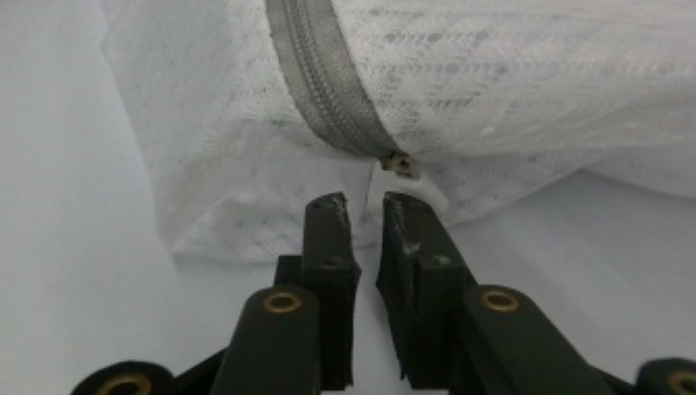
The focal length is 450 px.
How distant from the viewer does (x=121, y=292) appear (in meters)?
0.139

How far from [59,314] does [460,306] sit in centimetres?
12.9

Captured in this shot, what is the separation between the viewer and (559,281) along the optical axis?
11.9 centimetres

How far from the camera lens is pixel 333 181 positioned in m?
0.119

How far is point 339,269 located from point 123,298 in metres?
0.094

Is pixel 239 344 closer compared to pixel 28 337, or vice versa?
pixel 239 344

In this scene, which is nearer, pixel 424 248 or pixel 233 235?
pixel 424 248

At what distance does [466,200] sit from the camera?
0.391 feet

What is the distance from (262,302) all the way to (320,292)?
0.41 inches

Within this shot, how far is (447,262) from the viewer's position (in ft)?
0.252

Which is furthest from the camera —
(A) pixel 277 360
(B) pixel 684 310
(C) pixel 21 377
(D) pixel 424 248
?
(C) pixel 21 377

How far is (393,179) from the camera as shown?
4.24 inches

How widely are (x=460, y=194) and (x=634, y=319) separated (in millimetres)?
52

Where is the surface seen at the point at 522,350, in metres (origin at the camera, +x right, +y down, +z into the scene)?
(0.024, 0.021, 0.062)

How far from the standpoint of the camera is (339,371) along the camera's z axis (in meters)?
0.080

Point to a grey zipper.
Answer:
(325, 67)

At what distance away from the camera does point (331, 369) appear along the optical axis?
8.0 cm

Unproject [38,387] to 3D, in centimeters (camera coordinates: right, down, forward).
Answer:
(-9.2, 5.6, 12.8)
